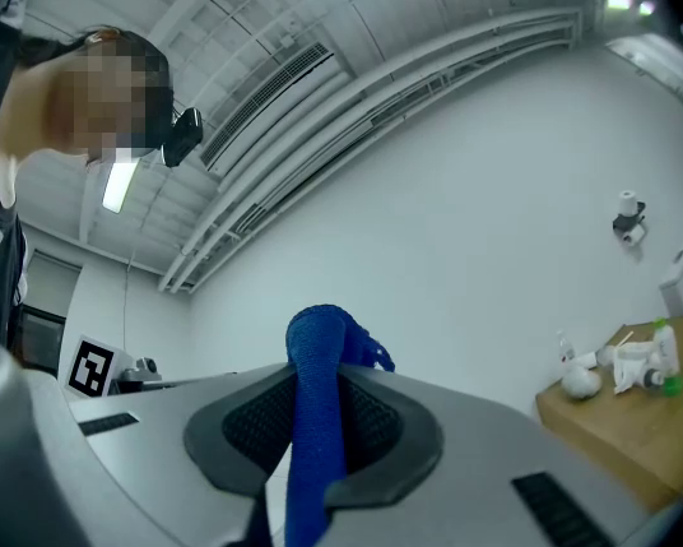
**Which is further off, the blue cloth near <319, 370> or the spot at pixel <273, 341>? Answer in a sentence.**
The spot at pixel <273, 341> is the farther one.

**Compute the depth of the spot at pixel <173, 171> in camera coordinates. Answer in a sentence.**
I'd say 131 centimetres.

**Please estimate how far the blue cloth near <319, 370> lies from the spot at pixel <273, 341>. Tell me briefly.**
Around 150 centimetres.

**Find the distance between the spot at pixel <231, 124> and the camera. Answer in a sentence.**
I'd say 108 centimetres.

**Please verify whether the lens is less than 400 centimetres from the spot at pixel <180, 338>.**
yes

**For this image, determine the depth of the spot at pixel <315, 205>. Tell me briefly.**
Estimated at 160 centimetres.

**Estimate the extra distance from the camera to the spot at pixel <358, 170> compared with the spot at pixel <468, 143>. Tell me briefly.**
About 42 centimetres further away.

